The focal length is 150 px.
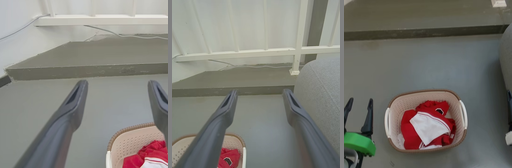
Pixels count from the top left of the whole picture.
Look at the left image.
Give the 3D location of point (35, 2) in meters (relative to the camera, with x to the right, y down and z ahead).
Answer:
(-0.214, -0.367, 0.708)

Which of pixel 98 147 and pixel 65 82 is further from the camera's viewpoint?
pixel 65 82

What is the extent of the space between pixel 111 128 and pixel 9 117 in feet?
1.358

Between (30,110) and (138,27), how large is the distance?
2.640 ft

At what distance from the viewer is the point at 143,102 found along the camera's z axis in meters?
0.639

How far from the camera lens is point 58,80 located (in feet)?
2.648

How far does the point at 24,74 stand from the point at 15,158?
15.56 inches

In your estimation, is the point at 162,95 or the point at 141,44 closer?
the point at 162,95

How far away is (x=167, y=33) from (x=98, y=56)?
56.4cm

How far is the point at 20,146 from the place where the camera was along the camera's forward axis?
581 mm

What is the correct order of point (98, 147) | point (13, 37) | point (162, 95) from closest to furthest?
point (162, 95), point (98, 147), point (13, 37)

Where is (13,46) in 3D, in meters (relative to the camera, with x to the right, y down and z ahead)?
(-0.320, -0.172, 0.753)

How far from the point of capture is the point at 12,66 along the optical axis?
798mm

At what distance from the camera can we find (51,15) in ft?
2.418

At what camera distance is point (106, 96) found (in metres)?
0.694

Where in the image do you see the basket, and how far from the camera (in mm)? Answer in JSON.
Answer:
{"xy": [128, 144], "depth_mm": 426}

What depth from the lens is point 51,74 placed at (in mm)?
800

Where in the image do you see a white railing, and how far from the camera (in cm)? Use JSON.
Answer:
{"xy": [162, 19], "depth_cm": 68.4}

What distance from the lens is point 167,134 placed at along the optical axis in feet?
0.246
